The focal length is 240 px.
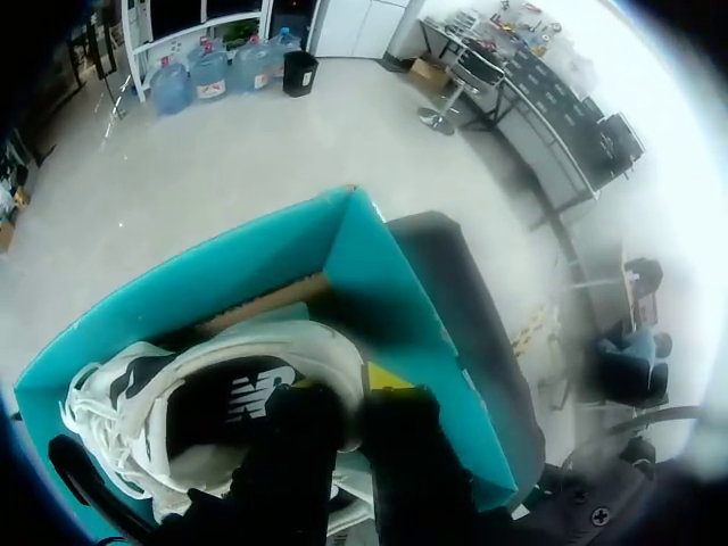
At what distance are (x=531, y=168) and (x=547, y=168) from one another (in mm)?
197

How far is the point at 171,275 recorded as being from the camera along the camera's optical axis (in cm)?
11.0

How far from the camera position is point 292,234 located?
0.155 metres

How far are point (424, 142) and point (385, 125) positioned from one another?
1.077ft

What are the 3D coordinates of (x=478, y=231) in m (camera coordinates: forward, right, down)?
(1.456, 0.821, -0.301)

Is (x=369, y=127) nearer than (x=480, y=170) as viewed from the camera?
Yes

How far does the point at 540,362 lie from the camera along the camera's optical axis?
133.4cm

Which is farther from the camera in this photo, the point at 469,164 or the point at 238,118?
the point at 469,164

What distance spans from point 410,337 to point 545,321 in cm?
196.8

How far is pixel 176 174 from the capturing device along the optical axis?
1.007 m

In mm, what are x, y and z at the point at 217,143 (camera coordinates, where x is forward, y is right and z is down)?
(1122, -843, -804)

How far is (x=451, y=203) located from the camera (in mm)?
1453

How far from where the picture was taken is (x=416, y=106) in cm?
170.9

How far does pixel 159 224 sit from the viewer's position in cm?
92.8

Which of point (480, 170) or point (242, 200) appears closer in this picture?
point (242, 200)

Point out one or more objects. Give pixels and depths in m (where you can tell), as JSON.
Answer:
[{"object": "sneaker", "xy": [172, 386]}, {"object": "shoebox", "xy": [375, 273], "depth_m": 0.171}]

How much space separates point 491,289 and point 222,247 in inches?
61.21

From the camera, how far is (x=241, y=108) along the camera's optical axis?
4.038ft
